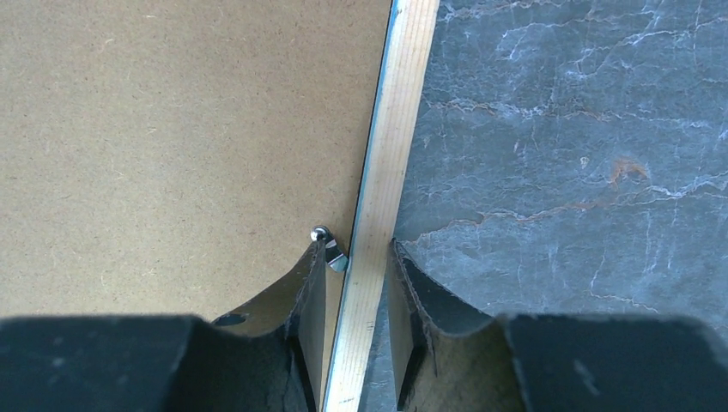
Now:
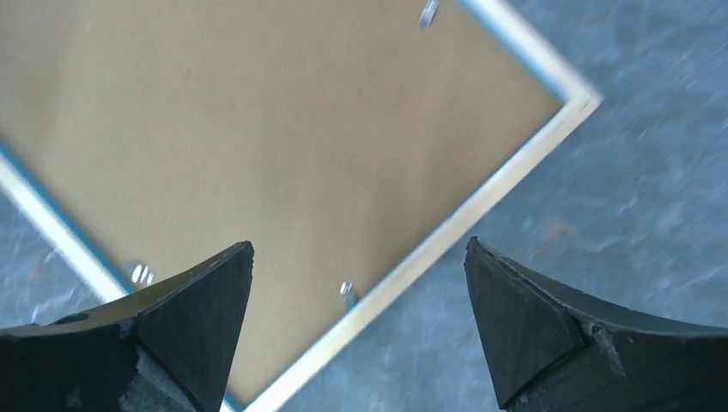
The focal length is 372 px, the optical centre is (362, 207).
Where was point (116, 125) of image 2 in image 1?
out of view
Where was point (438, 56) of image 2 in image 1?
out of view
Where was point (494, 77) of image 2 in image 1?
out of view
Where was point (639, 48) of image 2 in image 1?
out of view
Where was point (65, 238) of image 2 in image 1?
out of view
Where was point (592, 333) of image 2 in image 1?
on the gripper
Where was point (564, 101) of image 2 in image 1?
out of view
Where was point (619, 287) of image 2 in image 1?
[692, 248]
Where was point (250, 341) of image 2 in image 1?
hidden
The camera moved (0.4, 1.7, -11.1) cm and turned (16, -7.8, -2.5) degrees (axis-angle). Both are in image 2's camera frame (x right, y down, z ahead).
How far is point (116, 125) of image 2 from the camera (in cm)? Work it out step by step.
In image 1: out of view, so can't triangulate
Depth by eye ~ 27.6 cm
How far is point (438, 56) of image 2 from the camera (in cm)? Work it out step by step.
In image 1: out of view, so can't triangulate
Depth by eye ~ 26.2 cm
